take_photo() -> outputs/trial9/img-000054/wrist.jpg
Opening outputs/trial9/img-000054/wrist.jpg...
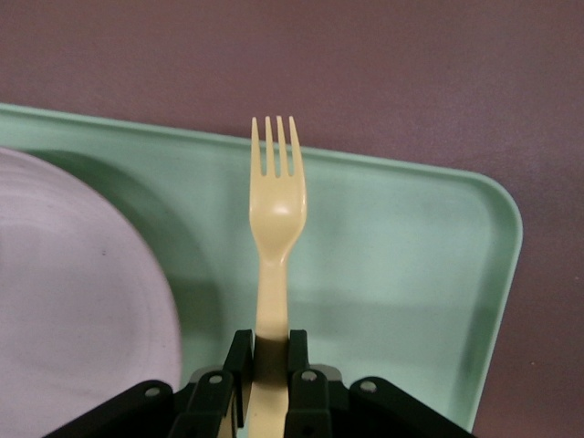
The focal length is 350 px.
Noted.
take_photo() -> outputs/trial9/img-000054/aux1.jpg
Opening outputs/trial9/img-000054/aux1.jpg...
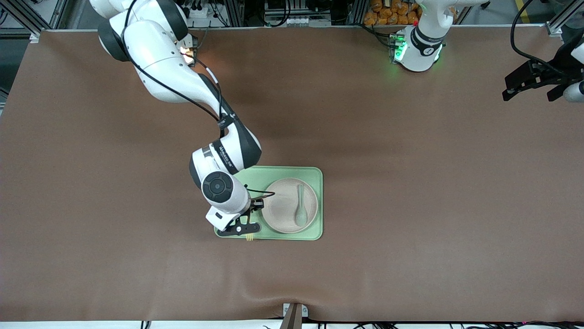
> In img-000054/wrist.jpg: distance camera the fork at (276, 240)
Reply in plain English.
Roughly 15.4cm.
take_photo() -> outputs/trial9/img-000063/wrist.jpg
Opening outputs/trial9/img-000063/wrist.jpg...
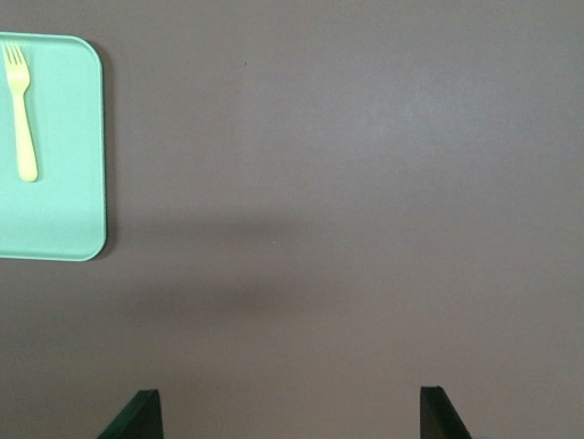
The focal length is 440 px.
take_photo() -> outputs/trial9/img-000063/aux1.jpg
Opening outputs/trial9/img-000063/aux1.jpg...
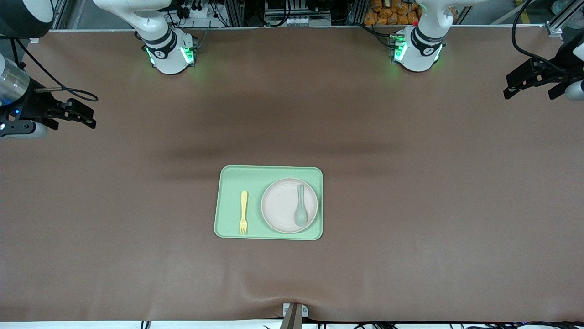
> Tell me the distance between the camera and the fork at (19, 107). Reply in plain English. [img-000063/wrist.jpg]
That's 54.7cm.
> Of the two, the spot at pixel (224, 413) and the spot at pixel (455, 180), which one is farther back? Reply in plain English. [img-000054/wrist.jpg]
The spot at pixel (455, 180), it's more distant.
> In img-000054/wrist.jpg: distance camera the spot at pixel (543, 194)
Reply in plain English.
It's roughly 18.8cm from the lens.
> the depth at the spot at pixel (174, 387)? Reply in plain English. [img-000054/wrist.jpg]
18.4cm, roughly.
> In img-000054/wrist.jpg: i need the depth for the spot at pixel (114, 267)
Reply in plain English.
It's roughly 19.5cm from the lens.
